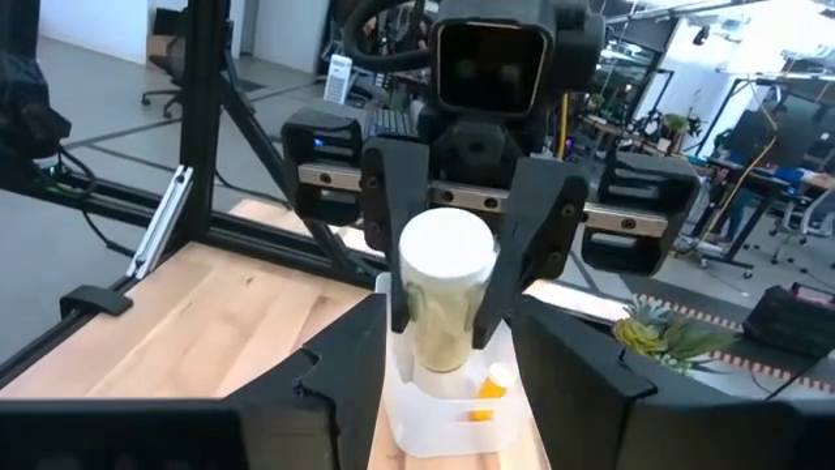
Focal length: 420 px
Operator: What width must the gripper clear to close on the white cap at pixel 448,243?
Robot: My estimate is 2.7 cm.
